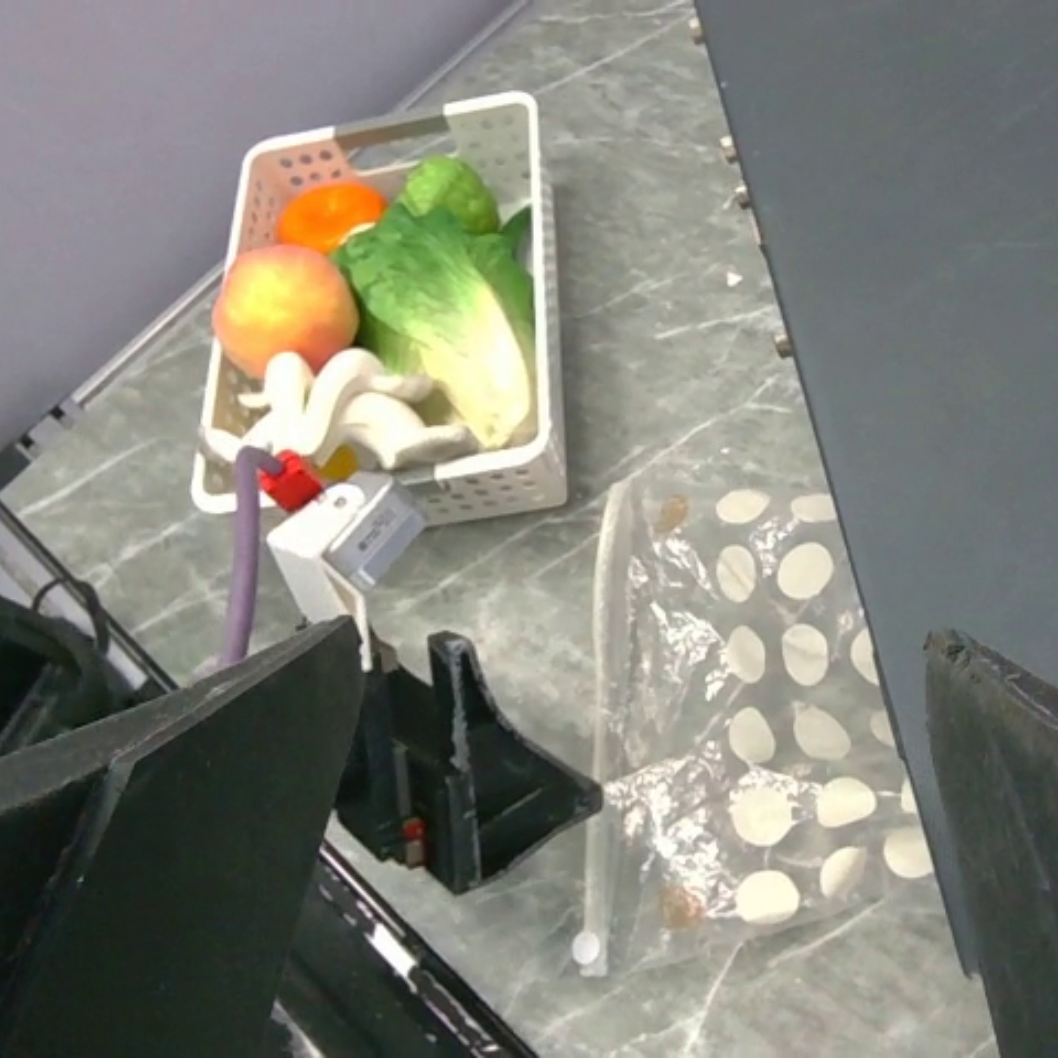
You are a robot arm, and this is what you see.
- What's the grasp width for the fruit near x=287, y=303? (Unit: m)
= 0.078
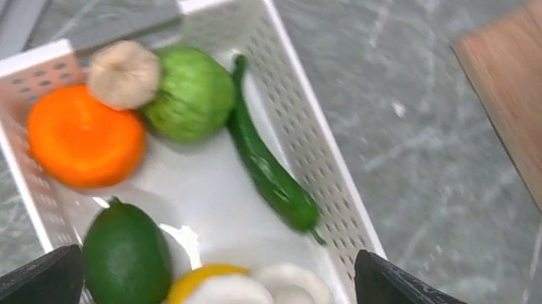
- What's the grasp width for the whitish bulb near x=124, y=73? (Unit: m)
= 0.046
